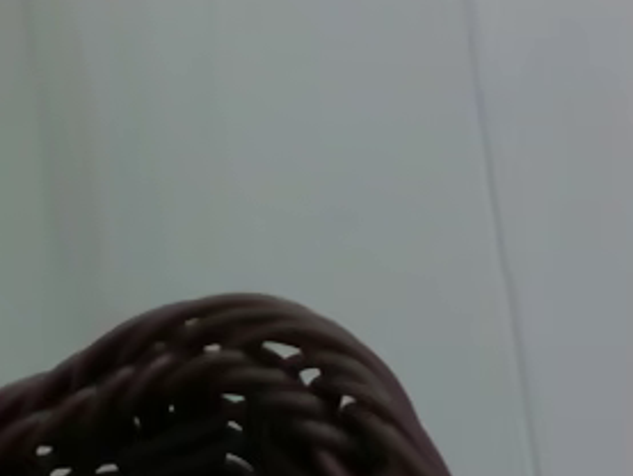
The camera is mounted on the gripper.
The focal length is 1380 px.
Question: The point at (119, 300) vs the point at (506, 19), which is nearer the lens?
A. the point at (119, 300) B. the point at (506, 19)
Answer: B. the point at (506, 19)

Question: What's the spatial distance between the point at (209, 262) and the point at (506, 19)?
A. 0.45 m B. 0.87 m C. 0.23 m D. 0.12 m
Answer: A. 0.45 m

Question: Am I right that the point at (574, 303) is closer to the camera than the point at (209, 262), or not?
A. No B. Yes
Answer: B. Yes

Question: Is the point at (629, 129) in excess of 0.5 m from the lens?
A. Yes B. No
Answer: A. Yes

Question: What's the camera depth reading for the point at (39, 303)?
A. 1.53 m B. 0.78 m
Answer: A. 1.53 m

Question: Distance of the point at (39, 303) relative to the point at (119, 300)?
A. 0.18 m B. 0.10 m
Answer: A. 0.18 m

Question: Tell me the distance between the camera and the point at (26, 342).
A. 3.88 m B. 1.52 m C. 0.95 m D. 2.42 m
Answer: B. 1.52 m

